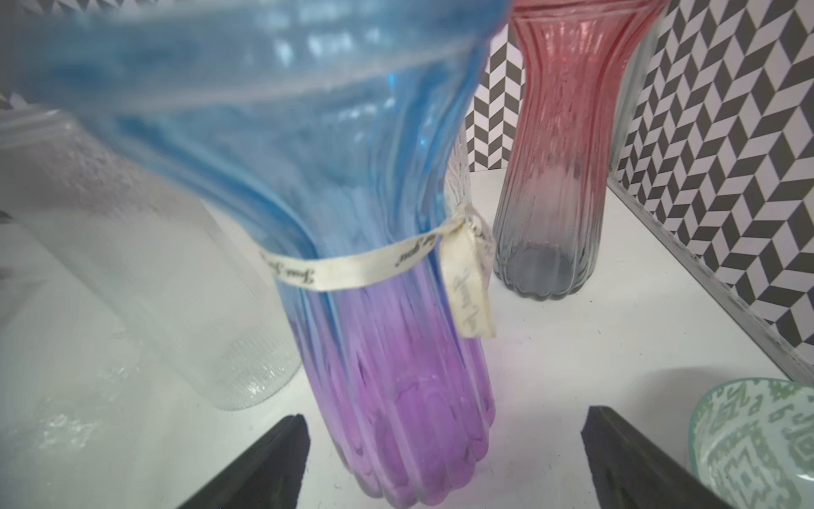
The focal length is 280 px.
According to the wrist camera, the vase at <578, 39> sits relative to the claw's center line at 121 millimeters up.
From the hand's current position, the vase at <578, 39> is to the right.
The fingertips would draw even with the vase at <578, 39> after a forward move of 136 millimeters.
